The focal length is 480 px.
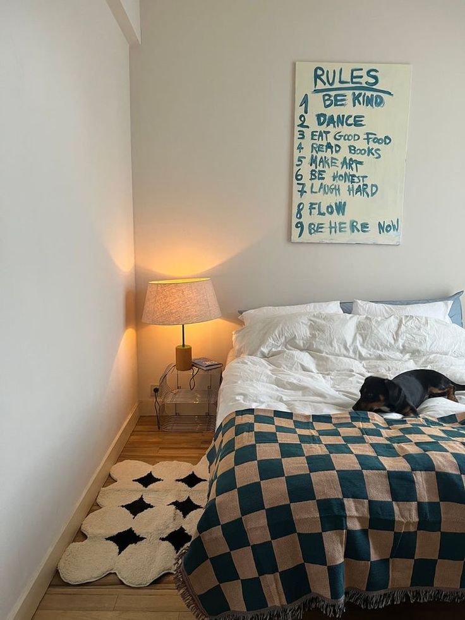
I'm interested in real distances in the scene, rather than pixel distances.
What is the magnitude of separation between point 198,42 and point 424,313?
88.4 inches

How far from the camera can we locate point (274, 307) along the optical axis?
10.4 ft

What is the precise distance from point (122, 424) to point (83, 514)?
2.78ft

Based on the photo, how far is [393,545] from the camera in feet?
4.43

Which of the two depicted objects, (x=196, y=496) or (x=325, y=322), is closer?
(x=196, y=496)

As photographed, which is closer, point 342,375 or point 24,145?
point 24,145

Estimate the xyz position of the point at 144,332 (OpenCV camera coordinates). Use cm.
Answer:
(-61, 15, 336)

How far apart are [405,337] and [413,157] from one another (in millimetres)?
1293

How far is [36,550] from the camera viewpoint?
169cm

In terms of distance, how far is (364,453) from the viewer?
1.49 m

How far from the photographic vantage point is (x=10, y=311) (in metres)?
1.48

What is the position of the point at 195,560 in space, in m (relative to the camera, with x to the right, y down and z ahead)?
(-0.11, 0.72, 1.39)

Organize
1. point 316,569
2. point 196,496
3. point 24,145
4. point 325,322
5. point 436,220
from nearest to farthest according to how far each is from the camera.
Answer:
point 316,569 → point 24,145 → point 196,496 → point 325,322 → point 436,220

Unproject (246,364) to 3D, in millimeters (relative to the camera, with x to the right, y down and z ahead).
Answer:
(75, 290, 2555)

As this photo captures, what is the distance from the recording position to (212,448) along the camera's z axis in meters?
1.98

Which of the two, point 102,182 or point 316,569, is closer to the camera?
point 316,569

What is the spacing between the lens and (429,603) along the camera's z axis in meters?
1.56

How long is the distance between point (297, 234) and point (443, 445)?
1.98 metres

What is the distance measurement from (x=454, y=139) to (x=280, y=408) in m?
2.36

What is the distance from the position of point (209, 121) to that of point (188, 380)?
174cm

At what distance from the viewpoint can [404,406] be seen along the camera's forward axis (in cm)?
190

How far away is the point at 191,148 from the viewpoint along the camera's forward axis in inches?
126

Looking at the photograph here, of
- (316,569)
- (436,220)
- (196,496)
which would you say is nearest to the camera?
(316,569)
